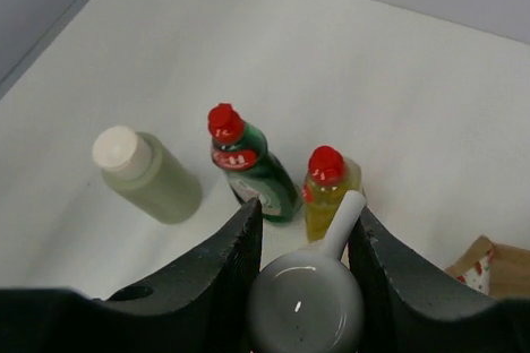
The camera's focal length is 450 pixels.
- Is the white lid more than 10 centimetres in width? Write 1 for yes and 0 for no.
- 0
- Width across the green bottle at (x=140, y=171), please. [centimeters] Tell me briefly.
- Maybe 6.6 centimetres.
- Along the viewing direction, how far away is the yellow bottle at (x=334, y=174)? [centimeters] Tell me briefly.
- Roughly 35.3 centimetres.
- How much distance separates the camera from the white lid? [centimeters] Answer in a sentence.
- It's about 43.1 centimetres away.
